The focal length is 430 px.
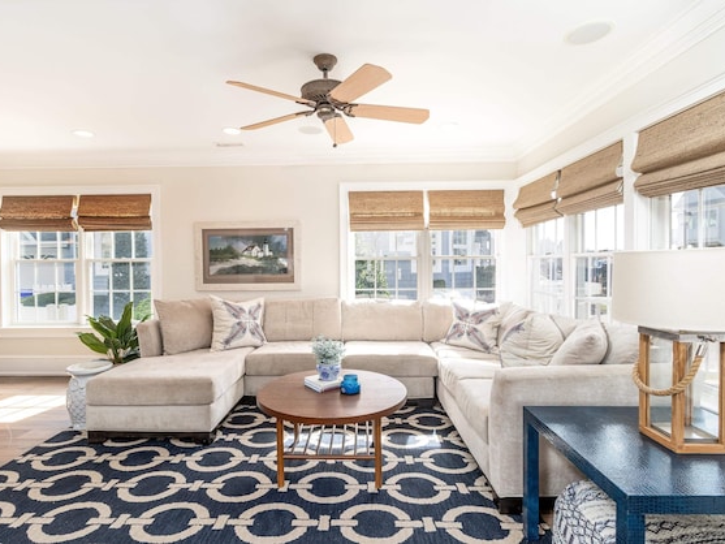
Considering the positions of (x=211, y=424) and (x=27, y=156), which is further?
(x=27, y=156)

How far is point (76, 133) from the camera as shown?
13.1 ft

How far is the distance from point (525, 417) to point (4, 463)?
317 centimetres

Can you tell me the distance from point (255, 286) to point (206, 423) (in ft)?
6.67

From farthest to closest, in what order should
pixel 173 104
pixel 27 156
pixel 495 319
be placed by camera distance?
pixel 27 156 → pixel 495 319 → pixel 173 104

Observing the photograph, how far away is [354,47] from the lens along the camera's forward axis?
2.43 m

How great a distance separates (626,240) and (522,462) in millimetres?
1581

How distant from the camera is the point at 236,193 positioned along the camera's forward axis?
15.7ft

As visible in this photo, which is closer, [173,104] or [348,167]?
[173,104]

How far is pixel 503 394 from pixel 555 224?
243cm

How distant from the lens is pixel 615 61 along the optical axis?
8.71ft

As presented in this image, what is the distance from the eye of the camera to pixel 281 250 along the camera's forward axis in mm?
4781

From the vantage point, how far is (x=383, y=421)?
3.42 metres

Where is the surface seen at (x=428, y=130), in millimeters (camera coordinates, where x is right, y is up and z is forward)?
(617, 1317, 4017)

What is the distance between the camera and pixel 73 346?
190 inches

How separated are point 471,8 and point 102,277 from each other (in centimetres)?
474

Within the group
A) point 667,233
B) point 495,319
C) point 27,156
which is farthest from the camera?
point 27,156

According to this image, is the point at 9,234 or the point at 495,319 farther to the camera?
the point at 9,234

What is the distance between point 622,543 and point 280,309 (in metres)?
3.59

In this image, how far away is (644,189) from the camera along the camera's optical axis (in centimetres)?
252

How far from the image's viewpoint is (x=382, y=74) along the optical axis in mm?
2053

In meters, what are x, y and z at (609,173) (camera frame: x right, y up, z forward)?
(1.62, 0.64, 2.84)

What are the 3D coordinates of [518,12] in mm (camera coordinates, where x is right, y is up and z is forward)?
(766, 1276, 2123)
